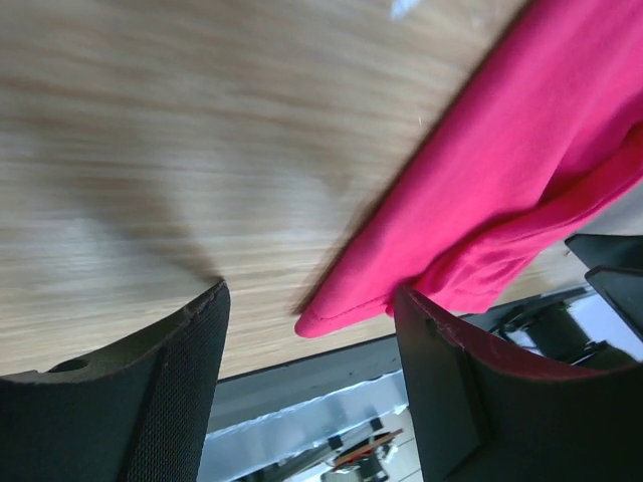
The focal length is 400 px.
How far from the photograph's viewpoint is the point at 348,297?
0.18m

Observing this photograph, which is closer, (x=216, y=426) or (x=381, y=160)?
(x=381, y=160)

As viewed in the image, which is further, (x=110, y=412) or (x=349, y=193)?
(x=349, y=193)

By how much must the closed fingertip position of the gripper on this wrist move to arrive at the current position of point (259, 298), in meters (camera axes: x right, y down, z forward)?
(-0.024, 0.006, 0.020)

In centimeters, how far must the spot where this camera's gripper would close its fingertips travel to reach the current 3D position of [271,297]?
3.1

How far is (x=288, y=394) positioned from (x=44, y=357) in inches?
8.46

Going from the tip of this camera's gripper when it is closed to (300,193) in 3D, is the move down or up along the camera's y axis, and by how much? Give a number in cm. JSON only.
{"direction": "up", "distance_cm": 3.4}

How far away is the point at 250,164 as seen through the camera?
104mm

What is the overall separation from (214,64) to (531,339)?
0.57 meters

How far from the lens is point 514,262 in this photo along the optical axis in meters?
0.25

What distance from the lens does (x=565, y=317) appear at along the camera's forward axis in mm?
506

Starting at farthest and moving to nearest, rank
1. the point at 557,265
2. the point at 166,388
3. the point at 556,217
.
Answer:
the point at 557,265, the point at 556,217, the point at 166,388

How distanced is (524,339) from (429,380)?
51.3 centimetres

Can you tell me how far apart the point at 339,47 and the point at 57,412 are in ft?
0.27

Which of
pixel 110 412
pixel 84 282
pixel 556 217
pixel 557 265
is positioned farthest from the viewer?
pixel 557 265

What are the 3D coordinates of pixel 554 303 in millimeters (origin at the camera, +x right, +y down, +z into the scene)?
(305, 80, 515)

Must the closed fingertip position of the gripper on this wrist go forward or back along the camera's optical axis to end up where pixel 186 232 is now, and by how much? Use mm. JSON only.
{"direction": "back", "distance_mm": 35}

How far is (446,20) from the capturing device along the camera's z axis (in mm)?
92

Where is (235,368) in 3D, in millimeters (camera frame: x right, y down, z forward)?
(-51, 73, 229)

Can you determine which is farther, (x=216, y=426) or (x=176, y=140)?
(x=216, y=426)

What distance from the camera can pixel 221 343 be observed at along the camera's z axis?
139 millimetres

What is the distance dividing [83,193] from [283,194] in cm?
5.2

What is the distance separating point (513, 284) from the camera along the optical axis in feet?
1.19

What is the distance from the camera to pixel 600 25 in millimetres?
112

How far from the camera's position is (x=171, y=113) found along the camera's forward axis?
0.270 ft

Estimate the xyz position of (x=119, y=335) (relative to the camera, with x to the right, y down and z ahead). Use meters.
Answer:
(-0.076, 0.034, 0.145)
